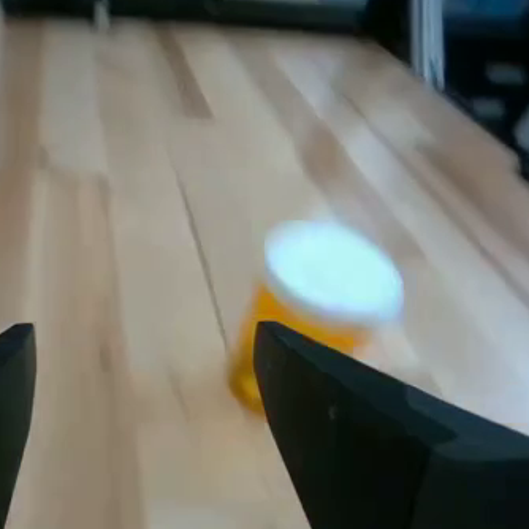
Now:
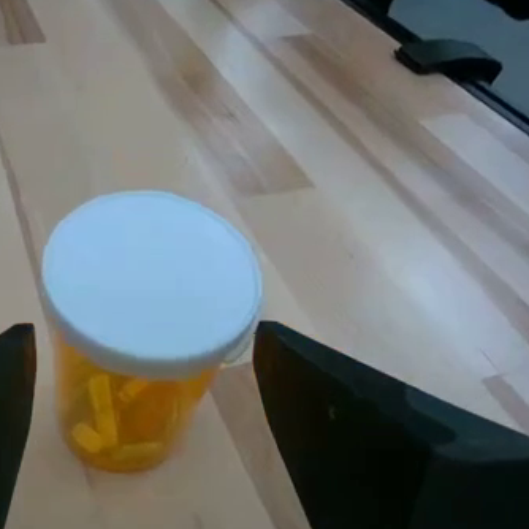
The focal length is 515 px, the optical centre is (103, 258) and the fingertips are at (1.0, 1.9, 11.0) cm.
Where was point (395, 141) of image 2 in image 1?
[507, 240]
